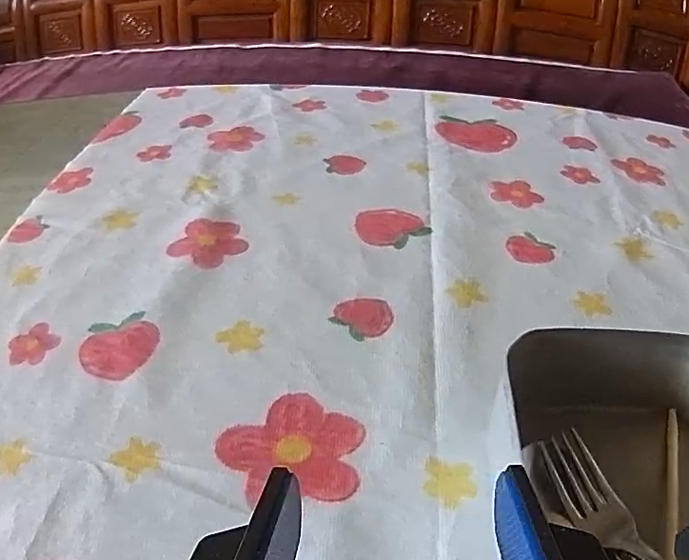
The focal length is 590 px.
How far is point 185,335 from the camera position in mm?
326

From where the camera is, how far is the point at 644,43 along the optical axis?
111.4 centimetres

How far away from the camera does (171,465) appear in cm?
25.6

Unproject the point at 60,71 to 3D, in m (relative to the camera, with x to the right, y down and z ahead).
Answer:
(-0.634, -0.470, 1.136)

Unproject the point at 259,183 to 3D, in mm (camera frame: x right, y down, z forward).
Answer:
(-69, -78, 464)

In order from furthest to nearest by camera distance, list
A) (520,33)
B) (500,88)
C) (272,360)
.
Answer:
1. (520,33)
2. (500,88)
3. (272,360)

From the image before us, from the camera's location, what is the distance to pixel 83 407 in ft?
0.929

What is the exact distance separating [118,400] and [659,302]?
0.338 m

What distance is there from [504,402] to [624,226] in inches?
10.77

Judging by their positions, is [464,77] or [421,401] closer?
[421,401]

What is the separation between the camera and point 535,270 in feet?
1.224

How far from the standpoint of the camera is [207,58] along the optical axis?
3.646 feet

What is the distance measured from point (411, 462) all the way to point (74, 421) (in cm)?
17.3

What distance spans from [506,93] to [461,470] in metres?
0.831

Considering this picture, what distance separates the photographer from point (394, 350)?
0.316 meters

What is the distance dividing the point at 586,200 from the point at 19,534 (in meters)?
0.457

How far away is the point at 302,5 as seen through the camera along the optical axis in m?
1.190

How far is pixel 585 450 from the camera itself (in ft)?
0.824

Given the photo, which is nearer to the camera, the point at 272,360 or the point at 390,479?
the point at 390,479

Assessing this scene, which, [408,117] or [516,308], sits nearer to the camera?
[516,308]

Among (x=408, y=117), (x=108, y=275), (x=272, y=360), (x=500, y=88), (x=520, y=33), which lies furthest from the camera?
(x=520, y=33)

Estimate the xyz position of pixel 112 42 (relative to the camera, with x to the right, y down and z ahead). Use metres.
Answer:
(-0.566, -0.580, 1.260)

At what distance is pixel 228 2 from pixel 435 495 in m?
1.239
